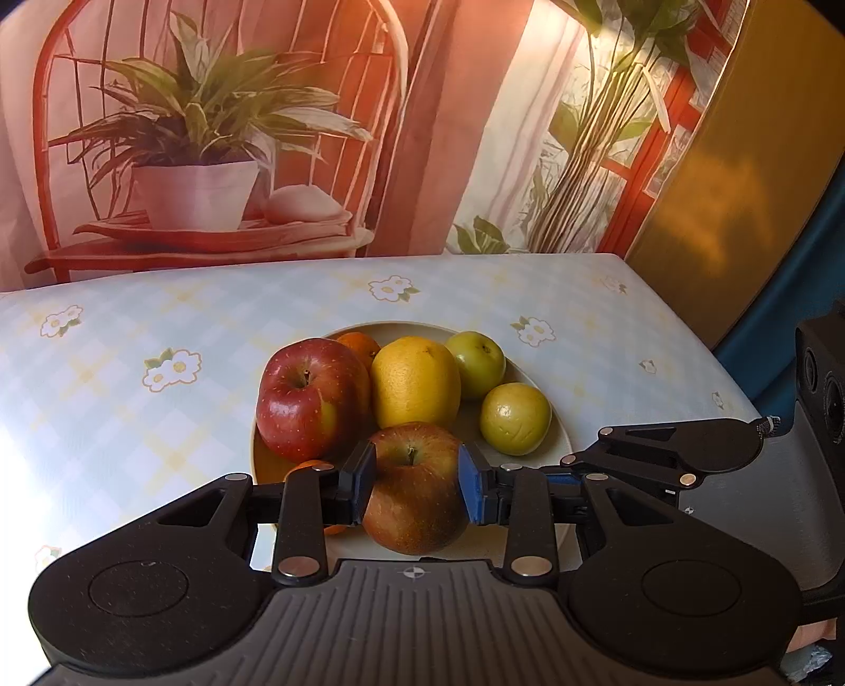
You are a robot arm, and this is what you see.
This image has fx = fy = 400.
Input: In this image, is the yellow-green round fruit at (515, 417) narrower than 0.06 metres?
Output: yep
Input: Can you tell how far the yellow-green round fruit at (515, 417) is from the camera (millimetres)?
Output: 233 millimetres, roughly.
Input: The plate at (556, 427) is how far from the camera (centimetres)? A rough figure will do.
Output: Depth: 26 centimetres.
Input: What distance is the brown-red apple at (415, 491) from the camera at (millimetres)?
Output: The brown-red apple at (415, 491) sits about 154 millimetres away.
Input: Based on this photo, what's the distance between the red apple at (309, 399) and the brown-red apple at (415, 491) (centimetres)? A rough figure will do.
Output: About 7 centimetres, straight-line.
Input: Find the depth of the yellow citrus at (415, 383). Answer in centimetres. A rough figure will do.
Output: About 21 centimetres from the camera.
